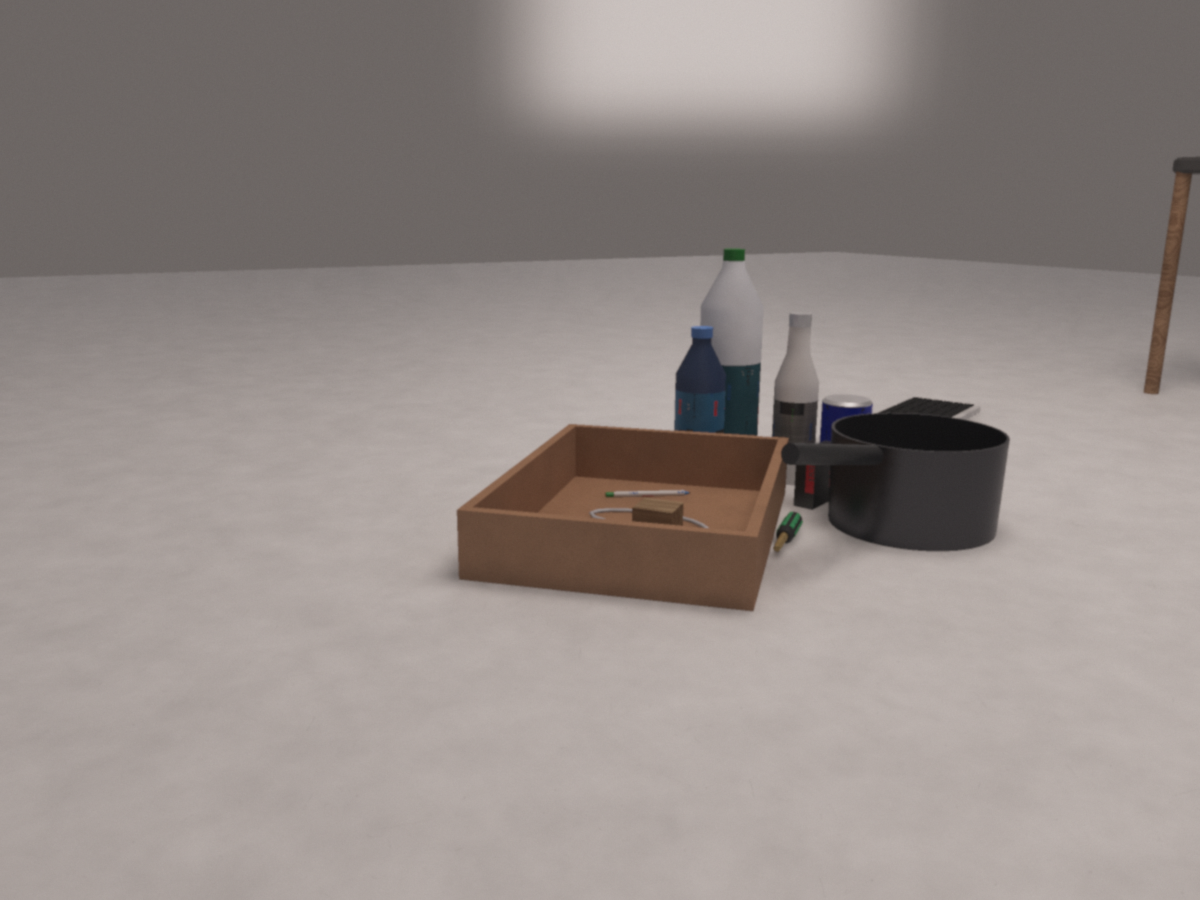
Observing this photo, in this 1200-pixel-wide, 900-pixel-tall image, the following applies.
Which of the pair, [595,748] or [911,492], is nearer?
[595,748]

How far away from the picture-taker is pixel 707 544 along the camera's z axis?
0.919 m

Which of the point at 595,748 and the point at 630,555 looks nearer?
the point at 595,748

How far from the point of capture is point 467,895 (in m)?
0.546

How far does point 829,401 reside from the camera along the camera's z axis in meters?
1.284

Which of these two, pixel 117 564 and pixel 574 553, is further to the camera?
pixel 117 564

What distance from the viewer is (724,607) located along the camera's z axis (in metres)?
0.930

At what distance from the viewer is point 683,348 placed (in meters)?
2.536

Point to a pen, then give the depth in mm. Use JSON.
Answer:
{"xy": [646, 493], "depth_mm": 1263}

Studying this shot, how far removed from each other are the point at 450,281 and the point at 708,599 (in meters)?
3.770

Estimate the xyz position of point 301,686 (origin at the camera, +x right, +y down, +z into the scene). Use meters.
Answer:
(-0.238, 0.189, 0.778)

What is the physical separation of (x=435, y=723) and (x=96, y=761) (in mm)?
232

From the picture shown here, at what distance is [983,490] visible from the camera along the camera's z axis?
1078mm

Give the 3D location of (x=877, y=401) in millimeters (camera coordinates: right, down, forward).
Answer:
(537, -94, 1885)

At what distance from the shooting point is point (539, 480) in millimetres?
1197

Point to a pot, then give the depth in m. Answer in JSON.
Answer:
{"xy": [912, 481], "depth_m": 1.067}

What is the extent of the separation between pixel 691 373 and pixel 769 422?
439 mm

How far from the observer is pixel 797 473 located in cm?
122.8

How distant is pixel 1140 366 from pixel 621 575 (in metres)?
1.871
